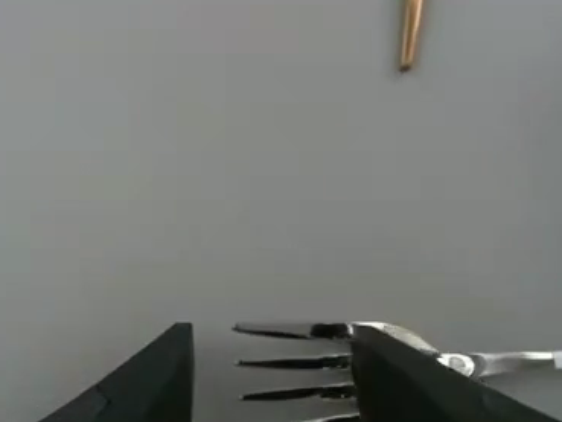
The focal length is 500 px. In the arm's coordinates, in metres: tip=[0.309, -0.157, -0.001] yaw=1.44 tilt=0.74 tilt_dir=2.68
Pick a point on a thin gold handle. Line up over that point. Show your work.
Thin gold handle: at (410, 55)
Going straight down, the gripper lands at: (268, 347)
Offset right in the image ≈ 0.049 m
Offset up in the image ≈ 0.093 m
Image right, in the arm's axes = (cos(yaw), sin(yaw)) = (cos(1.44), sin(1.44)) = (0.130, 0.991)
Image up, in the arm's axes = (-sin(yaw), cos(yaw)) = (-0.991, 0.130)
Move = offset right * image right + offset up * image up = 0.049 * (0.130, 0.991) + 0.093 * (-0.991, 0.130) = (-0.086, 0.061) m
New position = tip + move = (0.309, -0.157) + (-0.086, 0.061) = (0.223, -0.096) m
Length of the move = sqrt((-0.086)^2 + 0.061^2) = 0.105 m
Lined up to begin with (within 0.02 m)? 0.105 >= 0.02, so no
